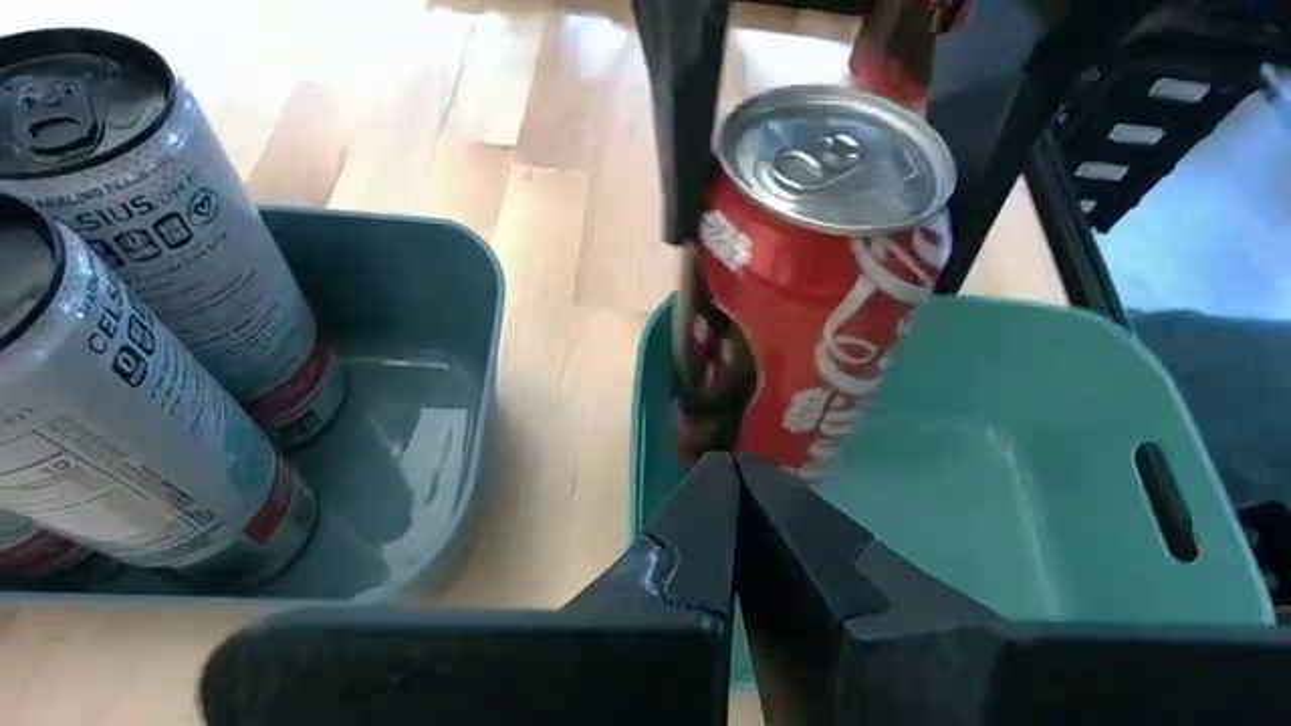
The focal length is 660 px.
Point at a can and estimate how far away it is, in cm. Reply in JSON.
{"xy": [813, 263], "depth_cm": 13.6}
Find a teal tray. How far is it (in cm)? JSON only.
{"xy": [983, 472], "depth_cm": 31.0}
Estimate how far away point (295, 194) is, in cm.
35.6
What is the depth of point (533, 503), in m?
0.281
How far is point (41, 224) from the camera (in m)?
0.140
